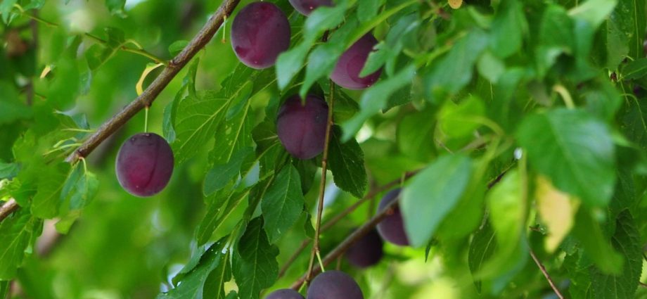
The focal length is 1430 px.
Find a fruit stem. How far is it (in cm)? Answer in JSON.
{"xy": [321, 186], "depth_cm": 69.1}
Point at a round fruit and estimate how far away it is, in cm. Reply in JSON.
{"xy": [144, 164], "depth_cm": 72.1}
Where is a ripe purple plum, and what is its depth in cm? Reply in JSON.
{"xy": [302, 126], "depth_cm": 71.0}
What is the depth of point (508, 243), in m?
0.484
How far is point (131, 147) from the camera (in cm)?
72.8
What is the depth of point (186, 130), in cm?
75.4
